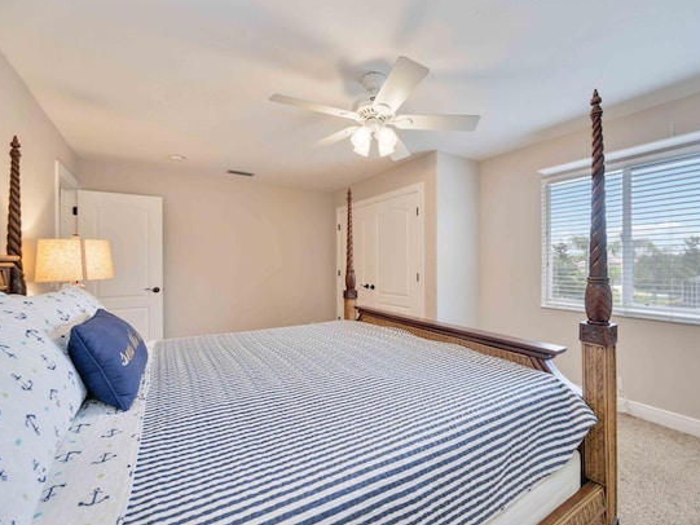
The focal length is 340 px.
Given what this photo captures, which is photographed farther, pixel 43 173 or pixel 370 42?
pixel 43 173

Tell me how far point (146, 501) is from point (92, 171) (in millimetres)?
4237

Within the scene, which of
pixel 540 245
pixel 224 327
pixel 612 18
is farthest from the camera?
pixel 224 327

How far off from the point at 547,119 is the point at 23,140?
3632mm

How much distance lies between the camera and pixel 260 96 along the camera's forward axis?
2.34 m

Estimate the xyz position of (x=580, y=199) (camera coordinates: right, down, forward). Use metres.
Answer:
(2.07, -0.56, 2.84)

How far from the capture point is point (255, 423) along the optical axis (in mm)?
976

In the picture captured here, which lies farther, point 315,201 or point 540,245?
point 315,201

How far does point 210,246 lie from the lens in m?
4.48

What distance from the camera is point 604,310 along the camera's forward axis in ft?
4.12

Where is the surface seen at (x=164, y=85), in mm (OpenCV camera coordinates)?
(-1167, -1130, 2247)

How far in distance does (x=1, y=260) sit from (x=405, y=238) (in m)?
3.07

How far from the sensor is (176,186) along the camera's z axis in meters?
4.28

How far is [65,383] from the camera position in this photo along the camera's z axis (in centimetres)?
92

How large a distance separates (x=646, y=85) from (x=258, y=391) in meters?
2.89

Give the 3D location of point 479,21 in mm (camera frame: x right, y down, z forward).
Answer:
(625, -1152, 1555)

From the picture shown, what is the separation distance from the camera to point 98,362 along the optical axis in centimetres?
106

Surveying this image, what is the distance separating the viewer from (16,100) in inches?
84.0

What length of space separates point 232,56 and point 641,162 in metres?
2.96

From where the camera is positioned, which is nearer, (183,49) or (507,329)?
(183,49)

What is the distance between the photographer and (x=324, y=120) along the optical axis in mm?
2660

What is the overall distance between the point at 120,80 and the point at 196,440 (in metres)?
2.28

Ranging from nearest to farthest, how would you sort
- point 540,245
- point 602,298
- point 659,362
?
point 602,298, point 659,362, point 540,245
